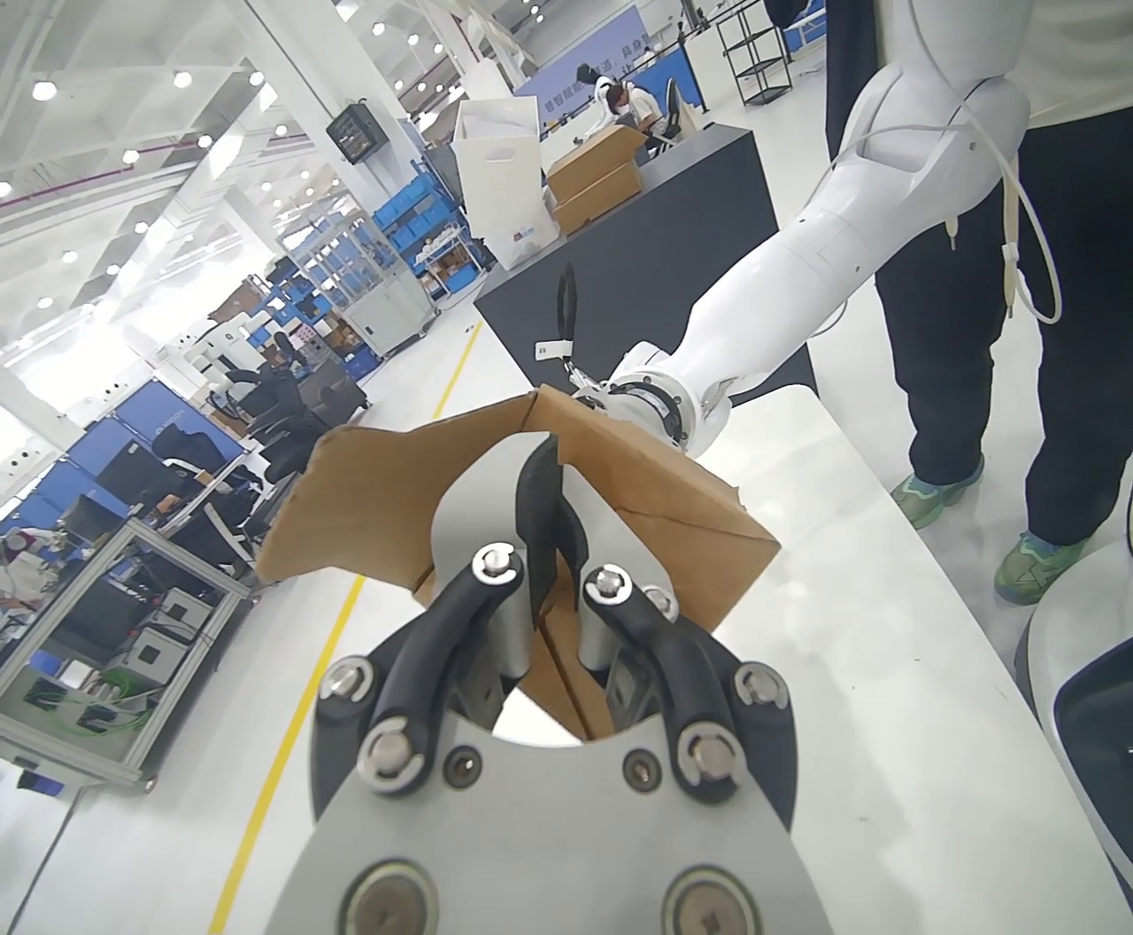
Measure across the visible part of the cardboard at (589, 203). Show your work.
Actual size ~ 21.5 cm
Endpoints: (558, 223), (639, 173)
Size in pixels = sqrt((639 - 558)**2 + (223 - 173)**2) = 95 px
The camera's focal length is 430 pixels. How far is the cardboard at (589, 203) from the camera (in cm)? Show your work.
Distance from the camera = focal length * actual size / size in pixels = 430 * 21.5 / 95 = 97.3 cm
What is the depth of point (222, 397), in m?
4.114
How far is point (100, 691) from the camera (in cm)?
206.9
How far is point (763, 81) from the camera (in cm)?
499.3
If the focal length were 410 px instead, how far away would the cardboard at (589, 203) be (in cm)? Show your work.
Distance from the camera = focal length * actual size / size in pixels = 410 * 21.5 / 95 = 92.8 cm
